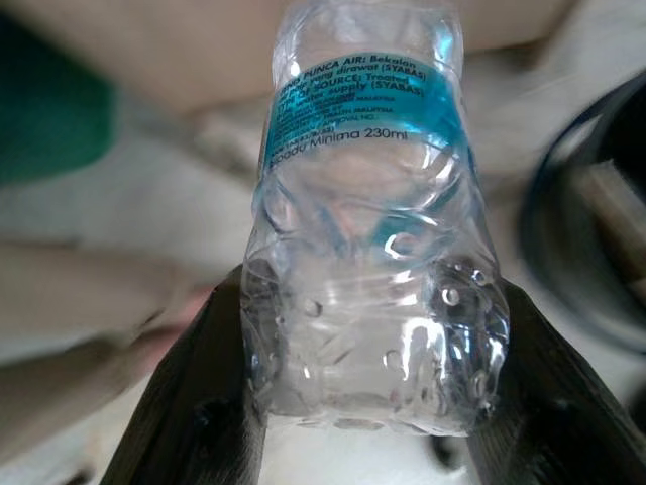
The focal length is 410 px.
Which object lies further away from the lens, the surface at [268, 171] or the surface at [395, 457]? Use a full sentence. Between the surface at [268, 171] and the surface at [395, 457], the object deeper in the scene is the surface at [395, 457].
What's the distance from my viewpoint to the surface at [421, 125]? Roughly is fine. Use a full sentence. Looking through the camera, the surface at [421, 125] is about 82 mm away.
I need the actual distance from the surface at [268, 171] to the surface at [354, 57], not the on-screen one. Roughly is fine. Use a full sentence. The straight-line distance between the surface at [268, 171] and the surface at [354, 57] is 31 mm.
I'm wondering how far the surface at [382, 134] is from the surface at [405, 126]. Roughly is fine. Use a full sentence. A string stretched from the surface at [405, 126] to the surface at [382, 134] would measure 5 mm.
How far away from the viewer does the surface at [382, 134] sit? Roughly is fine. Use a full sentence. The distance from the camera to the surface at [382, 134] is 81 mm.
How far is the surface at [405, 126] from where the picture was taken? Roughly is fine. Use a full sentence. The surface at [405, 126] sits 81 mm from the camera.
